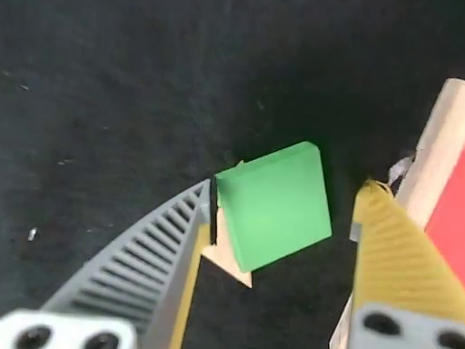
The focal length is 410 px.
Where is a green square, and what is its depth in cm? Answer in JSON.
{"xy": [274, 205], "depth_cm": 13.0}
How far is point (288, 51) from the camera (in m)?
0.127
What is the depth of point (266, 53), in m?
0.127
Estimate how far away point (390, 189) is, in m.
0.145
